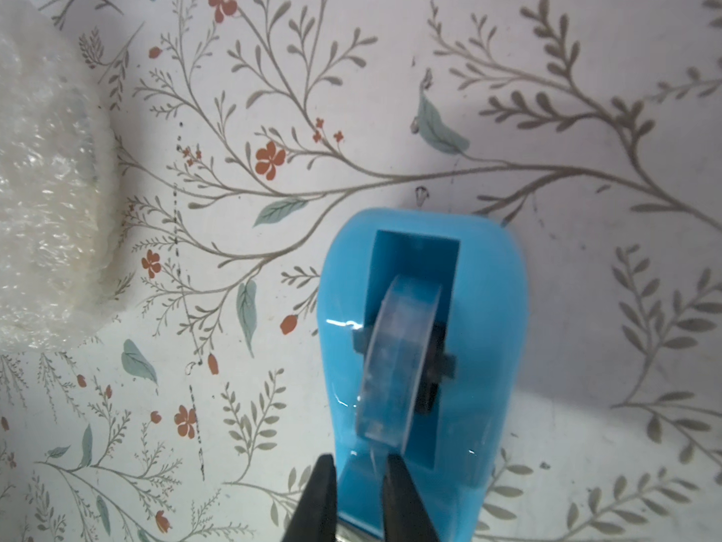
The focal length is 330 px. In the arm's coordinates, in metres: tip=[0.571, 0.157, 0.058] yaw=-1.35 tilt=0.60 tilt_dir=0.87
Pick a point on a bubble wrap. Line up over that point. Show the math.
Bubble wrap: pixel (2, 170)
Going straight down, the gripper lands at: (369, 466)
Error right in the picture: about -0.175 m
Error up in the picture: about 0.100 m
Picture right, in the arm's axes = (cos(yaw), sin(yaw)) = (cos(-1.35), sin(-1.35)) = (0.219, -0.976)
Picture up, in the arm's axes = (-sin(yaw), cos(yaw)) = (0.976, 0.219)
Move = error right * picture right + error up * picture up = -0.175 * (0.219, -0.976) + 0.100 * (0.976, 0.219) = (0.059, 0.193) m
Target = tip + move = (0.571, 0.157) + (0.059, 0.193) = (0.630, 0.350) m
Length of the move = sqrt(0.059^2 + 0.193^2) = 0.202 m
Lined up before moving (within 0.02 m)? 0.202 >= 0.02, so no
